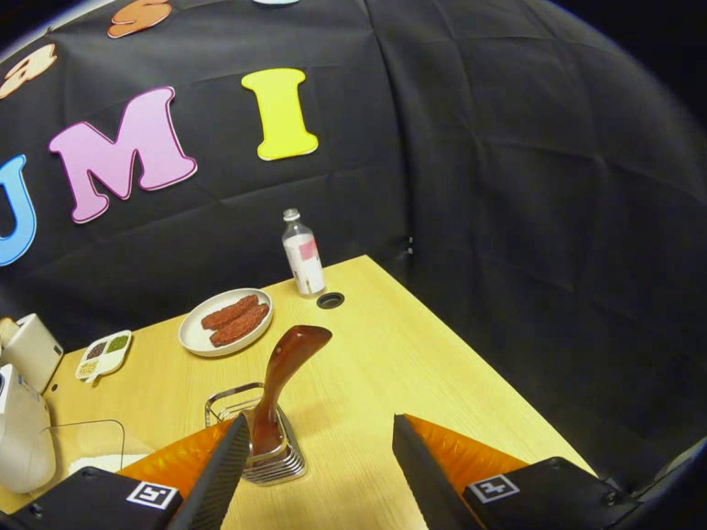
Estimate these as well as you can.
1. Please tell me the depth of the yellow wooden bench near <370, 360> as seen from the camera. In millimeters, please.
The depth is 398 millimeters.
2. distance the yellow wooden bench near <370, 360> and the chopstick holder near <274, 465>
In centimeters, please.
Around 22.4 centimeters, point to point.
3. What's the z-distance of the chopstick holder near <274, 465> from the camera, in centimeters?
Roughly 20.2 centimeters from the viewpoint.
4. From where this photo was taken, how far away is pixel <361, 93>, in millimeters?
It's roughly 744 millimeters from the lens.
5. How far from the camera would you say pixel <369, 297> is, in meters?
About 0.558 meters.
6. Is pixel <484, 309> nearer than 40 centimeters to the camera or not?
nope
